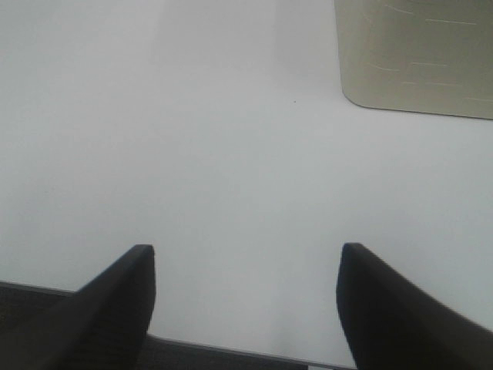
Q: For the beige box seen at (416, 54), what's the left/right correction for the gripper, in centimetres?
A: Right by 17.3 cm.
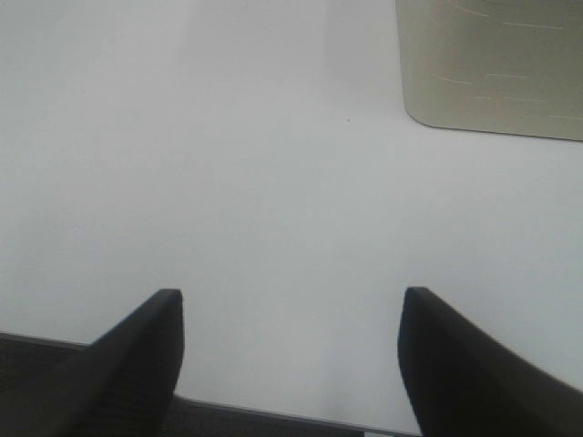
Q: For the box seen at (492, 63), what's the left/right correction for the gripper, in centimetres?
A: Right by 17.3 cm.
